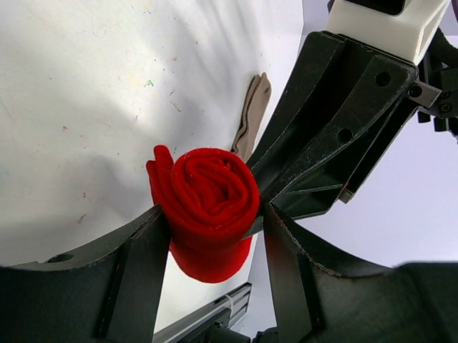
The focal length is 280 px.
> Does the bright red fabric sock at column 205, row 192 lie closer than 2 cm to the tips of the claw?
No
